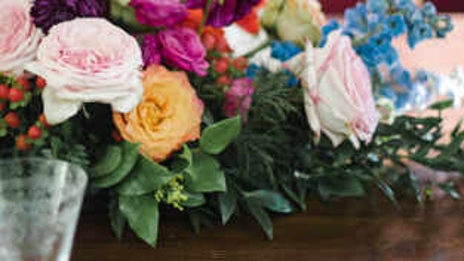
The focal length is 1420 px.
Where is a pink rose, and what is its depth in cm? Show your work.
Position in the image: (88, 67)
Edge pixels: (27, 70), (141, 63)
Size in pixels = sqrt((141 - 27)^2 + (70 - 63)^2) = 114 px
Actual size ≈ 9.0 cm
Distance = focal length * actual size / size in pixels = 1420 * 9.0 / 114 = 112.1 cm
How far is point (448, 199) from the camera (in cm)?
126.5
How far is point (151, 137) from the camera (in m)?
1.140
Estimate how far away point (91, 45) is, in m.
1.118
